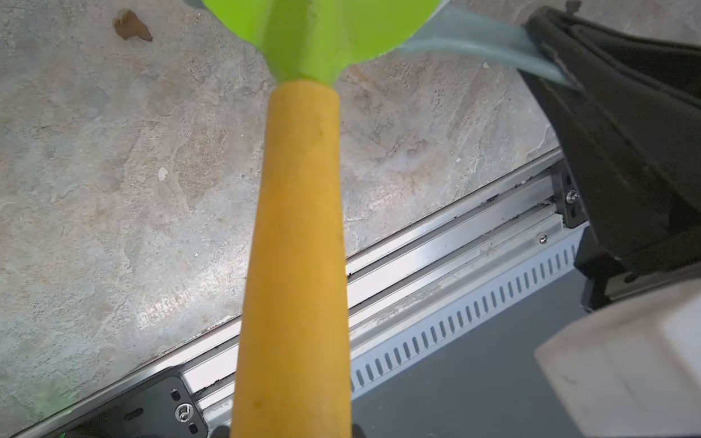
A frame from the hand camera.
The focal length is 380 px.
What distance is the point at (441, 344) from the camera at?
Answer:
16.5 inches
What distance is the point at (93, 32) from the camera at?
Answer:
9.2 inches
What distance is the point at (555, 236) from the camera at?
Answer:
18.0 inches
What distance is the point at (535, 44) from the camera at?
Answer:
6.0 inches
